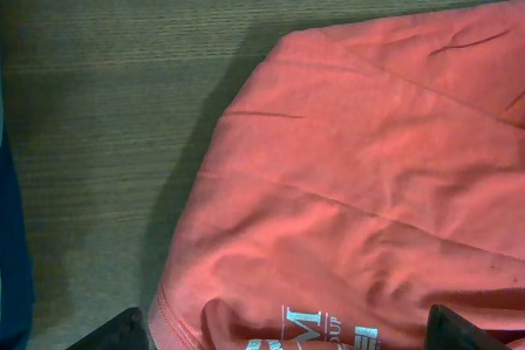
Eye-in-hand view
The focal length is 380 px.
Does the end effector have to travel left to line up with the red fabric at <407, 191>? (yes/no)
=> No
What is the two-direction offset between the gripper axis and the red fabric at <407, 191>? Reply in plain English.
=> The alignment correction needed for the red fabric at <407, 191> in the gripper's own frame is 82 mm to the right and 43 mm down.
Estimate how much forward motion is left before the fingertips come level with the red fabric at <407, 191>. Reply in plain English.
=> Depth-wise, along the approach, the red fabric at <407, 191> lies in front of the fingers by 168 mm.
